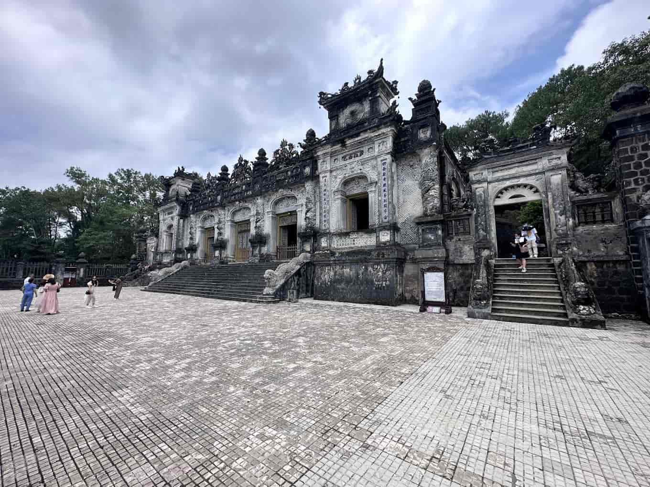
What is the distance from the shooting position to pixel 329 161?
13.1 m

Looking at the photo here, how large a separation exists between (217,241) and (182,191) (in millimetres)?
8101

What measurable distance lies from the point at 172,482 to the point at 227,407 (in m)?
0.91

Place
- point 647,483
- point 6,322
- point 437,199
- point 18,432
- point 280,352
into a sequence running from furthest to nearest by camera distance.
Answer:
point 437,199 > point 6,322 > point 280,352 > point 18,432 > point 647,483

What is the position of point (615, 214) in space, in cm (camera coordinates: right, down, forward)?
(869, -87, 771)

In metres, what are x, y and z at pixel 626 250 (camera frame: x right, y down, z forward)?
(8.67, 0.21, 7.41)

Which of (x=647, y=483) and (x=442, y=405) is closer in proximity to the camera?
(x=647, y=483)

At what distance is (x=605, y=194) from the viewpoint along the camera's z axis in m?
7.86

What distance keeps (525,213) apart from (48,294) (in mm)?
24746

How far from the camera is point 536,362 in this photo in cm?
383

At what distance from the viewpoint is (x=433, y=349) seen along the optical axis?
4.47 m

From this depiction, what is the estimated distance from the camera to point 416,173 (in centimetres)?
1118

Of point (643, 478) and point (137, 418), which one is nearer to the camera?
point (643, 478)

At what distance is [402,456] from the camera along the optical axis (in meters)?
1.94

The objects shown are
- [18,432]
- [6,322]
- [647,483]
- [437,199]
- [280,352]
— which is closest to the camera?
[647,483]

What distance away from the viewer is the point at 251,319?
7.09 metres

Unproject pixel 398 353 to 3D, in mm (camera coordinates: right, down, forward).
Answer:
(1219, 1818, 4254)

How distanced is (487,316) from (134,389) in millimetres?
7897

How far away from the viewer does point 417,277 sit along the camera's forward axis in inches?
414

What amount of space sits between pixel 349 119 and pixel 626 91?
9.54 m

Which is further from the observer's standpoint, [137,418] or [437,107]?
[437,107]

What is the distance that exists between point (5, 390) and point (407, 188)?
11838 millimetres

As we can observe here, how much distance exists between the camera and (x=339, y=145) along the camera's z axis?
41.7 feet
